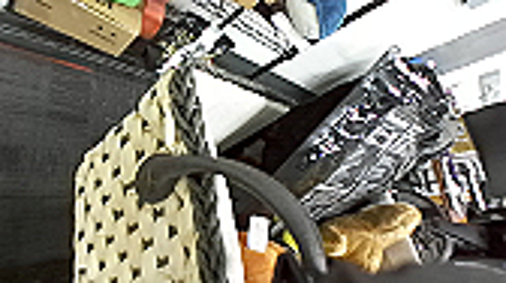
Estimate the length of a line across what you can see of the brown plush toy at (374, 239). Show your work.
Actual size ≈ 5.8 cm
Edge pixels: (365, 209), (381, 260)
Size in the image = √((381 - 365)² + (260 - 209)²) = 53 px
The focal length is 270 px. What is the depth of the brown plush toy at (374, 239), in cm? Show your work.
Distance = focal length × actual size / size in the image = 270 × 5.8 / 53 = 29.5 cm
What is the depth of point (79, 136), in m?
0.463
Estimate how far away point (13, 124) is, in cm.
39.8
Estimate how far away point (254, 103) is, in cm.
24.0
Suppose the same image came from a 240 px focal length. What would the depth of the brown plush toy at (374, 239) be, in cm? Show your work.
Distance = focal length × actual size / size in the image = 240 × 5.8 / 53 = 26.3 cm
